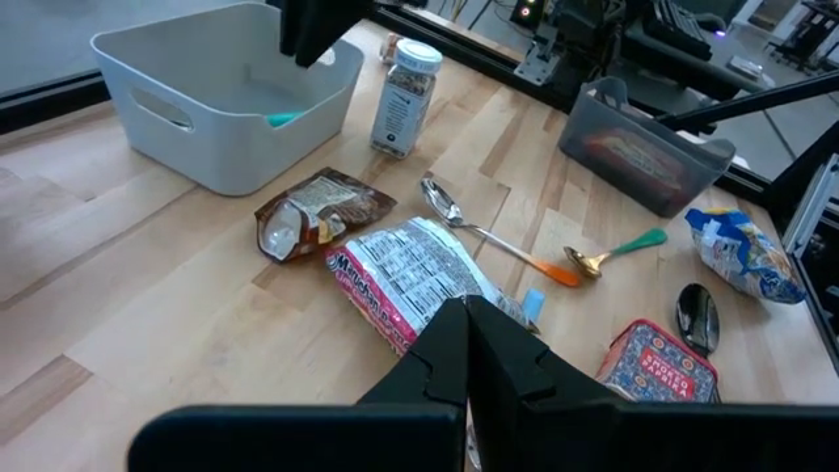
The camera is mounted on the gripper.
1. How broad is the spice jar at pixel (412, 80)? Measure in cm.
I'd estimate 4.5 centimetres.
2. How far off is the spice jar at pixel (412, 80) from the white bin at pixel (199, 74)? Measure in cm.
approx 22.2 centimetres
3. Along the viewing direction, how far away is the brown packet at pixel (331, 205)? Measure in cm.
Depth: 34.9 centimetres.
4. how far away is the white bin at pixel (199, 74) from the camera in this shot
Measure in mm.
That's 431 millimetres.
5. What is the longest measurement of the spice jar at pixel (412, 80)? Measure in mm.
Somewhere around 110 millimetres.
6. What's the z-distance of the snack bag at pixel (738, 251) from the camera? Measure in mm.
Approximately 411 millimetres.
